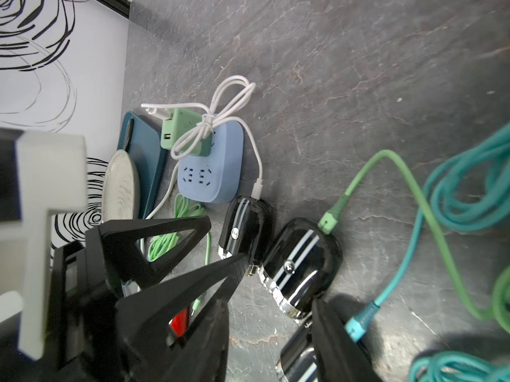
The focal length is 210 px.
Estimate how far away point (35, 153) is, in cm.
8.1
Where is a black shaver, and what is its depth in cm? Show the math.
Pixel: (302, 261)
Edges: (274, 299), (323, 233)
Span in pixels = sqrt((323 - 274)^2 + (299 - 233)^2) = 82 px
True span ≈ 6.5 cm
Depth = focal length * true span / span in pixels = 210 * 6.5 / 82 = 16.6 cm
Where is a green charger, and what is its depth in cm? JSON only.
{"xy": [185, 118], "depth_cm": 21.6}
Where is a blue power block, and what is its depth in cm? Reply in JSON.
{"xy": [209, 175], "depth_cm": 24.6}
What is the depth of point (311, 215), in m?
0.20
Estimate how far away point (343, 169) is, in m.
0.18
